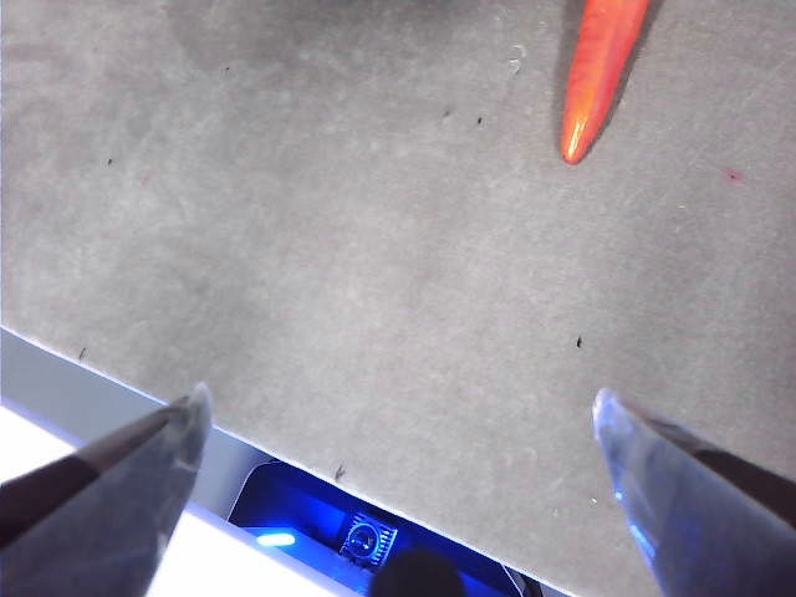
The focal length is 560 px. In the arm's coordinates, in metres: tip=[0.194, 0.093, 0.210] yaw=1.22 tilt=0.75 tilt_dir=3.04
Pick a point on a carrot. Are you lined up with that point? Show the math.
Carrot: pixel (612, 21)
Spot straight below the gripper: (484, 463)
Error right in the picture ≈ 0.092 m
Error up in the picture ≈ 0.253 m
Picture right, in the arm's axes = (cos(yaw), sin(yaw)) = (cos(1.22), sin(1.22)) = (0.344, 0.939)
Picture up, in the arm's axes = (-sin(yaw), cos(yaw)) = (-0.939, 0.344)
Move = error right × picture right + error up × picture up = 0.092 × (0.344, 0.939) + 0.253 × (-0.939, 0.344) = (-0.206, 0.173) m
New position = tip + move = (0.194, 0.093) + (-0.206, 0.173) = (-0.012, 0.266) m
Length of the move = √((-0.206)² + 0.173²) = 0.269 m
Lined up (within 0.02 m)? 0.269 ≥ 0.02, so no
